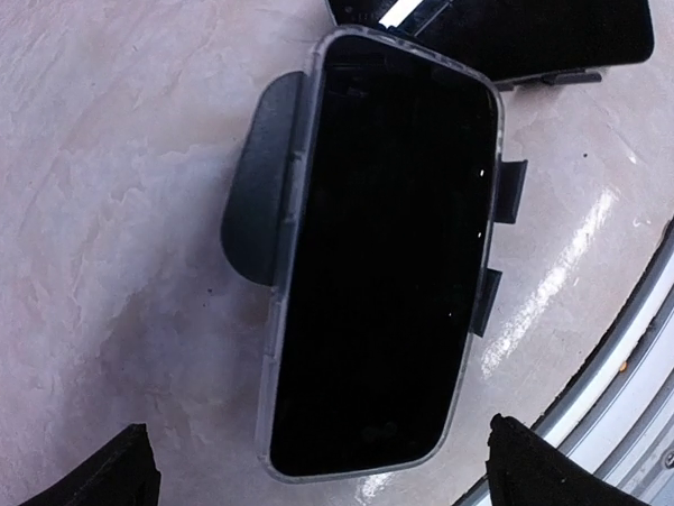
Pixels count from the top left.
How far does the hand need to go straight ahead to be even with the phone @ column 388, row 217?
4.8 cm.
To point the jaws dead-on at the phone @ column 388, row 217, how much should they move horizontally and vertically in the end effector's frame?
Right: 2.1 cm, then up: 4.5 cm.
